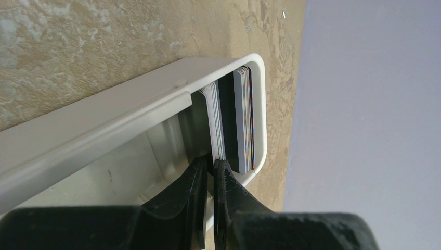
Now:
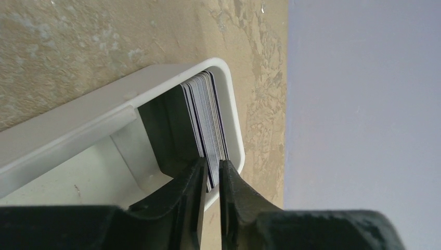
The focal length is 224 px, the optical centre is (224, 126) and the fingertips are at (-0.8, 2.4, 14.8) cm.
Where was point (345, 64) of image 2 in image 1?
[354, 73]
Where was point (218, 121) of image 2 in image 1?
[250, 117]
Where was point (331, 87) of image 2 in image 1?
[338, 94]
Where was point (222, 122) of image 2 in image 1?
[253, 119]
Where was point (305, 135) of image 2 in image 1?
[309, 139]
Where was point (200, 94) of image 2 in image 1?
[239, 88]
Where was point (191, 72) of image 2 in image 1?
[235, 65]
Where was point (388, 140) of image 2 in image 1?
[389, 147]
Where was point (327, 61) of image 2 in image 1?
[337, 69]
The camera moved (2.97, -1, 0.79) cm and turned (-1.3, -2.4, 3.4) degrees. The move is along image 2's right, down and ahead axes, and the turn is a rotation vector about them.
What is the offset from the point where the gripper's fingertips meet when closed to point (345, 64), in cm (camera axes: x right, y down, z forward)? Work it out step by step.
Match in image 1: (354, 73)
Lens distortion: small
Without the rotation = (354, 73) rotated by (1.3, 2.4, -3.4) degrees = (364, 58)
Disparity in x = 364 - 345 = 19 px
Pixels from centre = 364 - 224 = 140 px
Depth = (focal length × move right - pixels from centre × move ahead) / disparity = (224 × 2.97 - 140 × 0.79) / 19 = (665.28 - 110.6) / 19 = 554.68 / 19 = 29.2 cm
Right of the camera ≈ 16.0 cm
Down from the camera ≈ -8.2 cm
From the fingertips = (right, down, depth) - fingertips = (16.0, -8.2, 29.2) - (-0.8, 2.4, 14.8) = (16.8, -10.6, 14.4) cm
Would closing now pinch that exact spot? no
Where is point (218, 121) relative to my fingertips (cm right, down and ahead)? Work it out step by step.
Match in image 1: (250, 117)
Lens distortion: small
Without the rotation = (250, 117) rotated by (1.3, 2.4, -3.4) degrees = (259, 110)
Disparity in x = 259 - 218 = 41 px
Pixels from centre = 259 - 224 = 35 px
Depth = (focal length × move right - pixels from centre × move ahead) / disparity = (224 × 2.97 - 35 × 0.79) / 41 = (665.28 - 27.65) / 41 = 637.63 / 41 = 15.6 cm
Right of the camera = (x - centre x) × depth / focal length = (218 - 224) × 15.6 / 224 = -0.4 cm
Down from the camera = (y - centre y) × depth / focal length = (121 - 126) × 15.6 / 224 = -0.3 cm
From the fingertips = (right, down, depth) - fingertips = (-0.4, -0.3, 15.6) - (-0.8, 2.4, 14.8) = (0.4, -2.7, 0.8) cm
Would closing now pinch that exact spot? no
